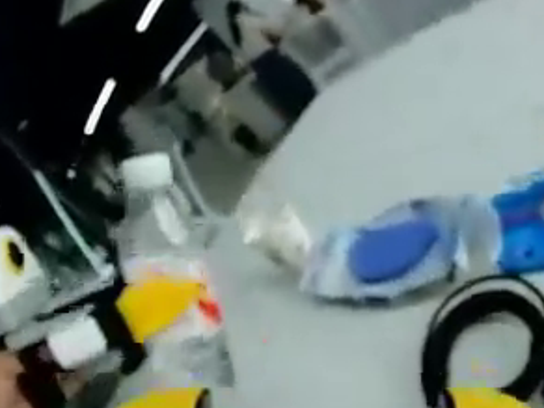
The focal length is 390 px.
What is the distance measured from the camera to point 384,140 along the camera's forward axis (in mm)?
607

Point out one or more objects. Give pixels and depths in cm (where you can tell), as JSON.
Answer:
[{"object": "bottle", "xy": [185, 325], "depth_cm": 22.2}, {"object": "plastic bag", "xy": [479, 233], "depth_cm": 28.5}, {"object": "coiled black cable", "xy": [498, 332]}, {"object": "paper cup", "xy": [284, 233], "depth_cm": 46.2}]

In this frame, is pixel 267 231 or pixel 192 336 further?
pixel 267 231

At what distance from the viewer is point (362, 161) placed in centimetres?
61.3

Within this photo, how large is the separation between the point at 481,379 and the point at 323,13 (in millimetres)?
2620

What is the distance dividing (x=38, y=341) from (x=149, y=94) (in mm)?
5117

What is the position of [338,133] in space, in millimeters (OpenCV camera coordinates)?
(134, -146, 792)

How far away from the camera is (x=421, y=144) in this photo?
50.9cm

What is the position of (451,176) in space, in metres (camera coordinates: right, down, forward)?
(0.201, -0.032, 0.411)

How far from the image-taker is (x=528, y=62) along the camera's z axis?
1.455ft

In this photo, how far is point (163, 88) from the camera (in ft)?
15.859

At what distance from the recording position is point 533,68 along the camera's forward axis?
0.426m

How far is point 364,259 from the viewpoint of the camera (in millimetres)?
404

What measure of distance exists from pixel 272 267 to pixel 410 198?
9.14 inches

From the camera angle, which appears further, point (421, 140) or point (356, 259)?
point (421, 140)

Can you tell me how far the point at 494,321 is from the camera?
246 millimetres

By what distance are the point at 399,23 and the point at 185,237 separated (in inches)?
42.03
